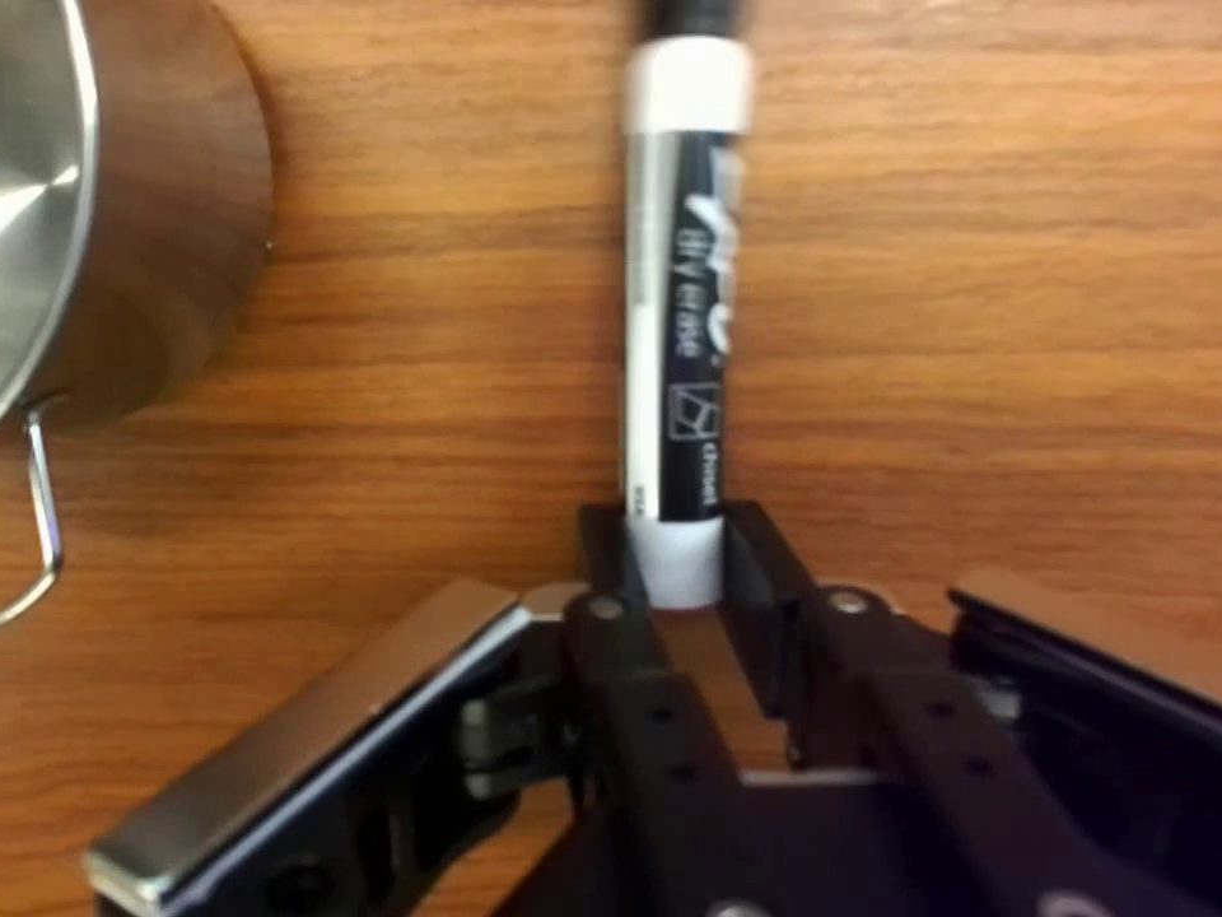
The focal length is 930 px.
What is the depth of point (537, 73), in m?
0.165
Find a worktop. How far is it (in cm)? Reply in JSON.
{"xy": [419, 330], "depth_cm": 17.5}
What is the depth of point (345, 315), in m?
0.176
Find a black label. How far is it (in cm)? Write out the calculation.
Location: (696, 292)
Opposite edges: (686, 518), (711, 133)
Span in pixels = sqrt((711 - 686)**2 + (518 - 133)**2) = 386 px
Physical span ~ 6.3 cm
Distance from the camera = focal length * physical span / span in pixels = 930 * 6.3 / 386 = 15.2 cm
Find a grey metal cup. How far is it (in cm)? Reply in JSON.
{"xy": [153, 215], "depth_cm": 12.4}
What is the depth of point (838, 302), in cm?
16.7
